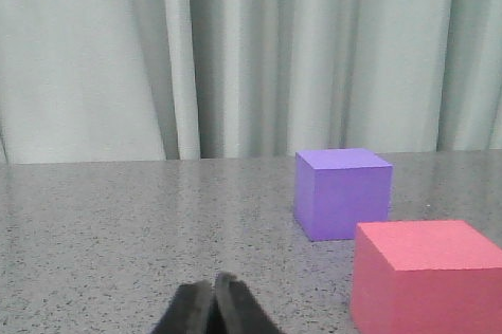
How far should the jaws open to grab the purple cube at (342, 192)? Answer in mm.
The purple cube at (342, 192): about 77 millimetres.

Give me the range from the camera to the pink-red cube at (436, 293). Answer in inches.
About 9.4 inches from the camera.

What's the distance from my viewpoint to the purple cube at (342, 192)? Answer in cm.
Approximately 39.9 centimetres.

